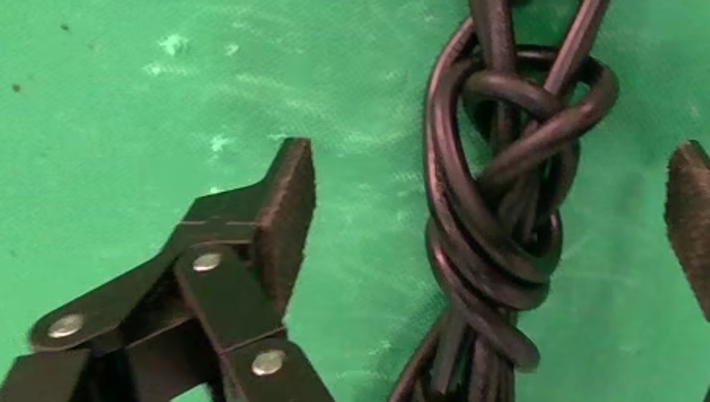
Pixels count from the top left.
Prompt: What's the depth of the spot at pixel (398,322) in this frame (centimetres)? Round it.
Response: Approximately 21 cm.

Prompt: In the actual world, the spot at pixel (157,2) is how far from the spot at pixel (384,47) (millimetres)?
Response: Approximately 61 mm.

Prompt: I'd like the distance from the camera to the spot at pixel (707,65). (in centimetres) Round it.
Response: Approximately 17 cm.

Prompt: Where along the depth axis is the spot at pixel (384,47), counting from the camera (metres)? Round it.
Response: Approximately 0.18 m.

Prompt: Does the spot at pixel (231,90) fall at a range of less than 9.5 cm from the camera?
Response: No.

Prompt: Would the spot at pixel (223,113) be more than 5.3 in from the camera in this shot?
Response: Yes.

